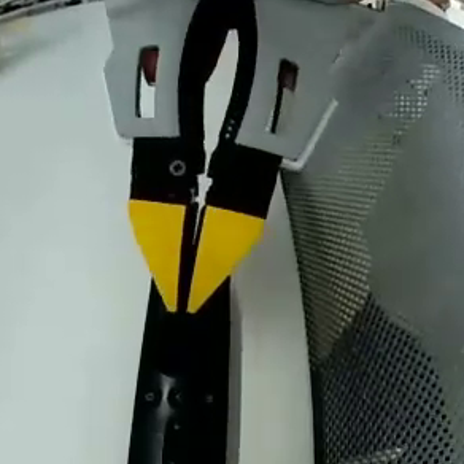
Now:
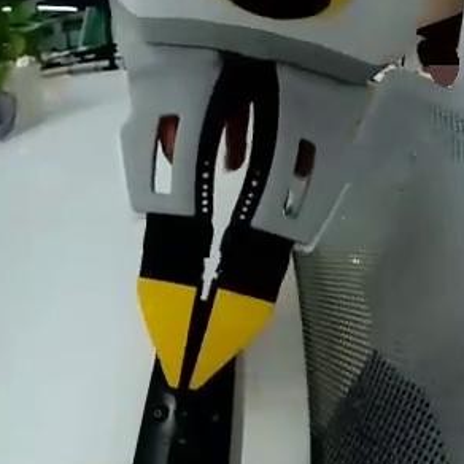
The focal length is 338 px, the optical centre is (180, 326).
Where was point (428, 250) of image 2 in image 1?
[433, 194]
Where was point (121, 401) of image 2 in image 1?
[112, 377]
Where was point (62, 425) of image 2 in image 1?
[55, 410]
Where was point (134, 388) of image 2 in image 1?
[124, 362]
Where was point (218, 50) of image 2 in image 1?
out of view
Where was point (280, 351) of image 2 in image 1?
[276, 307]
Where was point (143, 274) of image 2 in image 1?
moved
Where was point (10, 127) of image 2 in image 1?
out of view
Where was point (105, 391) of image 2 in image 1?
[94, 368]
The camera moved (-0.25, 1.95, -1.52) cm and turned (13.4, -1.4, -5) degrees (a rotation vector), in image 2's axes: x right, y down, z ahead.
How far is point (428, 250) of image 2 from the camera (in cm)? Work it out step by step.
Match in image 1: (433, 194)
Lens distortion: too large to triangulate
Estimated depth ≈ 16.2 cm
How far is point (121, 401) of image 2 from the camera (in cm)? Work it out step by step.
Match in image 1: (112, 377)
Lens distortion: small
Without the rotation = (112, 377) rotated by (-13.4, 1.4, 5) degrees = (109, 455)
Parallax in y = 455 - 401 = 54 px
Pixels from centre = 455 - 326 = 129 px
Depth = (focal length × move down - pixels from centre × move ahead) / parallax = (338 × 1.95 - 129 × (-1.52)) / 54 = (659.1 - (-196.08)) / 54 = 855.18 / 54 = 15.8 cm
